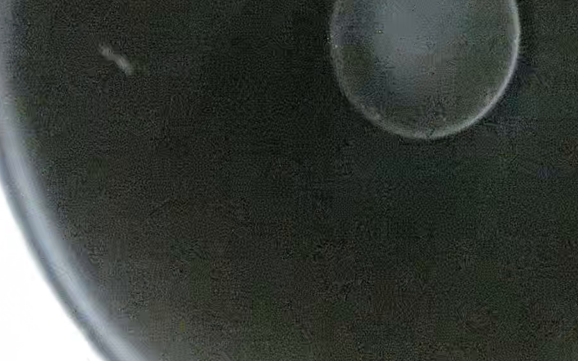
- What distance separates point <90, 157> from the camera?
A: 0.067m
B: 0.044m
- A
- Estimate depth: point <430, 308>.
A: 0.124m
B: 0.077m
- B
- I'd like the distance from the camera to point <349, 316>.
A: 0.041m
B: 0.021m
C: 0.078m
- C
